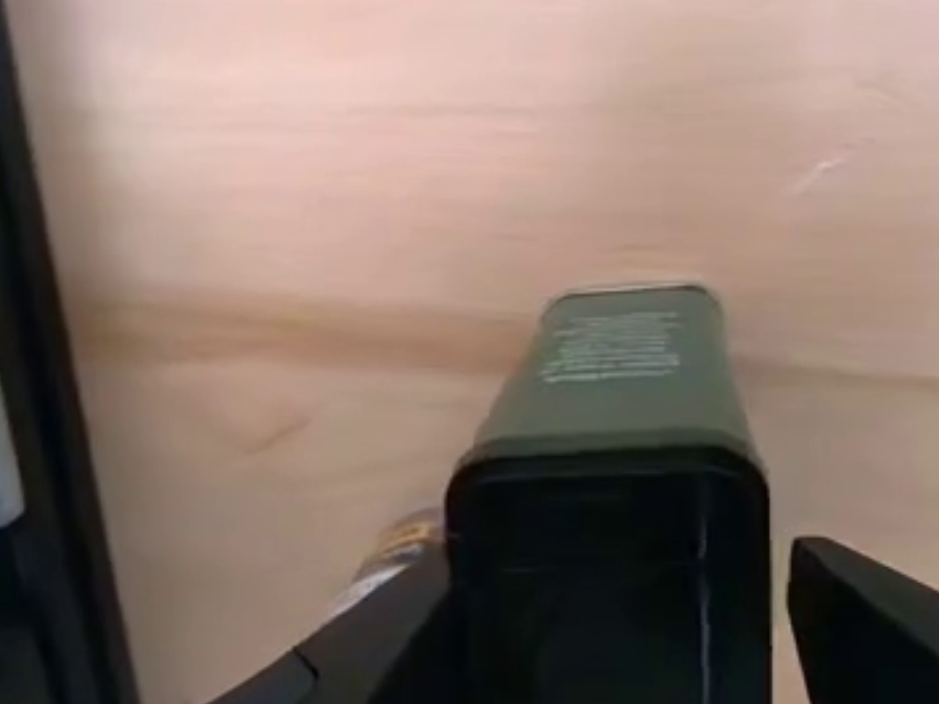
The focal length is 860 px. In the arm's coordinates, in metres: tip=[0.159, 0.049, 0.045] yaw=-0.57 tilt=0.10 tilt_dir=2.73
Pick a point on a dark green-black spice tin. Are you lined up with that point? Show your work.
Dark green-black spice tin: at (614, 400)
Going straight down, the gripper lands at: (623, 581)
Error right in the picture ≈ -0.001 m
Error up in the picture ≈ 0.026 m
Picture right, in the arm's axes = (cos(yaw), sin(yaw)) = (cos(-0.57), sin(-0.57)) = (0.842, -0.540)
Picture up, in the arm's axes = (-sin(yaw), cos(yaw)) = (0.540, 0.842)
Move = error right × picture right + error up × picture up = -0.001 × (0.842, -0.540) + 0.026 × (0.540, 0.842) = (0.013, 0.022) m
New position = tip + move = (0.159, 0.049) + (0.013, 0.022) = (0.172, 0.071) m
Length of the move = √(0.013² + 0.022²) = 0.026 m
Lined up (within 0.02 m)? 0.026 ≥ 0.02, so no
